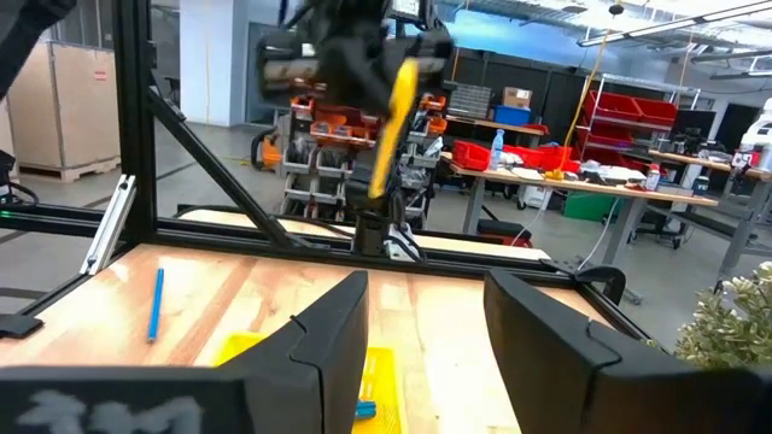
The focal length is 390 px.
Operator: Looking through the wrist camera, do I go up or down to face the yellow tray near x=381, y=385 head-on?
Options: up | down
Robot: down
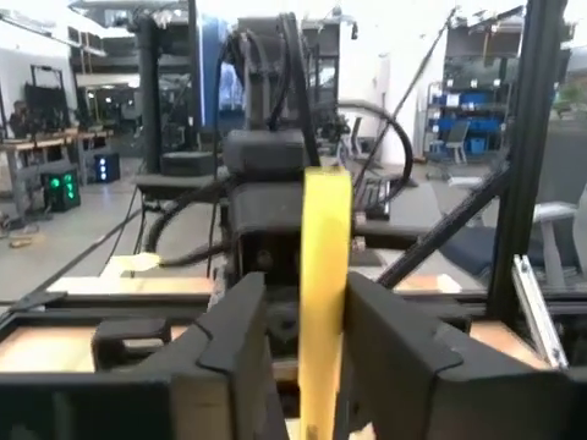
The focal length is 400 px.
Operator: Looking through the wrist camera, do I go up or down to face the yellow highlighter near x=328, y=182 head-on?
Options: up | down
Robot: up
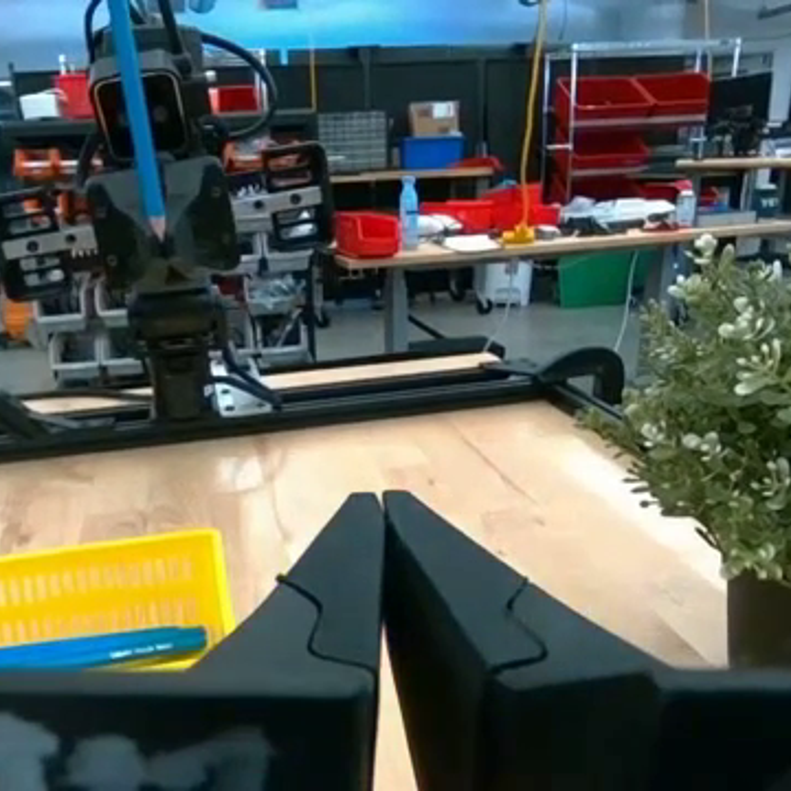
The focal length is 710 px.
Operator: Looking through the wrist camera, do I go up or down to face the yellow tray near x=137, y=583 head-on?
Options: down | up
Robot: down
